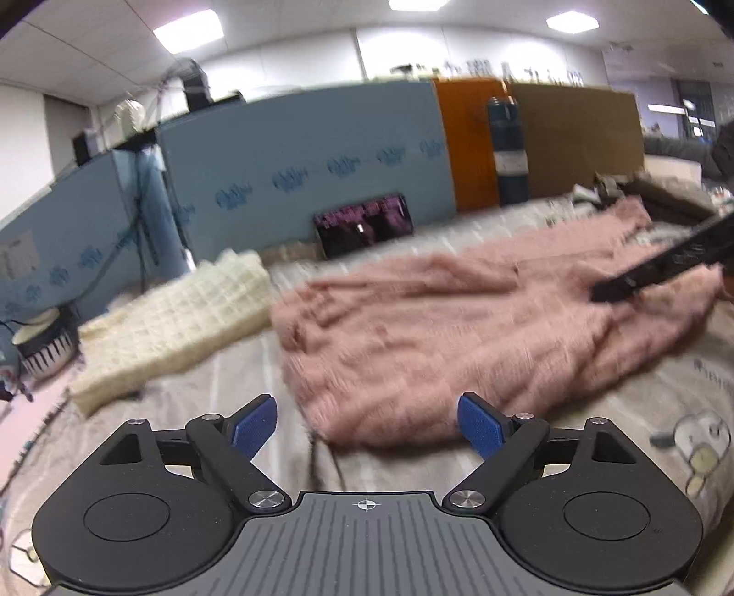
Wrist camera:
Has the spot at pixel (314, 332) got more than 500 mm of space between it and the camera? no
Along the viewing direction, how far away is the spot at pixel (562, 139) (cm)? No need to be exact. 60 cm
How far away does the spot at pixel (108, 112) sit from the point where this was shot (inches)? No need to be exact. 98 in
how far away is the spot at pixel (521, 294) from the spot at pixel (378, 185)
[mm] 342 mm
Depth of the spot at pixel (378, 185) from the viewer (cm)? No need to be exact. 52 cm
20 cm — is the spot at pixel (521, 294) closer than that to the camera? no
